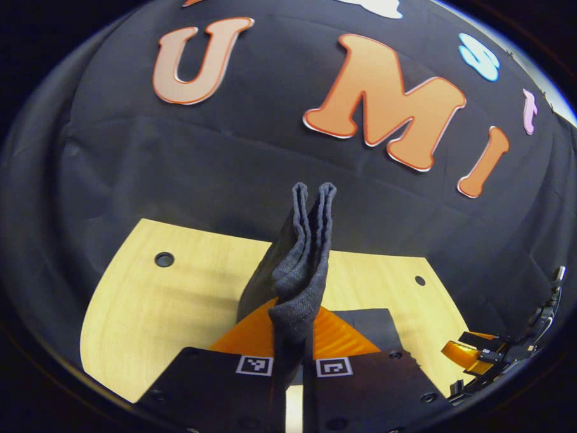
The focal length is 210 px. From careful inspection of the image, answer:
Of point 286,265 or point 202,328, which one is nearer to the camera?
point 286,265

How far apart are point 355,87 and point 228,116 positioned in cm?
31.1

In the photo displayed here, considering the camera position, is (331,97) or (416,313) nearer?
(331,97)

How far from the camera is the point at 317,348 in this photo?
0.264 ft

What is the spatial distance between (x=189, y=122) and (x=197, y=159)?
12.2 cm

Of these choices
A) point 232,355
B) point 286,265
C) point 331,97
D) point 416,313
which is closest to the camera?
point 232,355

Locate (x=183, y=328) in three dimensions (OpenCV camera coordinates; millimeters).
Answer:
(-227, 271, 329)

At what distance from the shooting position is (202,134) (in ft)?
1.52

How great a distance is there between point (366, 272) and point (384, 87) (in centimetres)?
59.4

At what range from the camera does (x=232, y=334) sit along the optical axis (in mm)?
92

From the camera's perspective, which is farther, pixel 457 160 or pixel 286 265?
pixel 457 160

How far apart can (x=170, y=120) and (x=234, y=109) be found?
197 millimetres

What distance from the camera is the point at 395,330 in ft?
1.32

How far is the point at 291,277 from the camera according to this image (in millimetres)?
123

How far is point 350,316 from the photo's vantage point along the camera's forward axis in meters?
0.44

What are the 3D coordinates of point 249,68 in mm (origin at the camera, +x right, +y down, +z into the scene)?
(-96, -396, 351)

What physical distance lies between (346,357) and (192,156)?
590 millimetres

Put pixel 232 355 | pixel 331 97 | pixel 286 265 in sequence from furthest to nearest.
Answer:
pixel 331 97, pixel 286 265, pixel 232 355

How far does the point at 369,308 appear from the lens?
468mm

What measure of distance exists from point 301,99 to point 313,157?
16.5 cm

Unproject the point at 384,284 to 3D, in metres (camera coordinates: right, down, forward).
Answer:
(0.297, 0.242, 0.551)

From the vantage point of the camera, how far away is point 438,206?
49.1 cm

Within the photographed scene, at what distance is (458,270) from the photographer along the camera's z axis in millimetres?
688
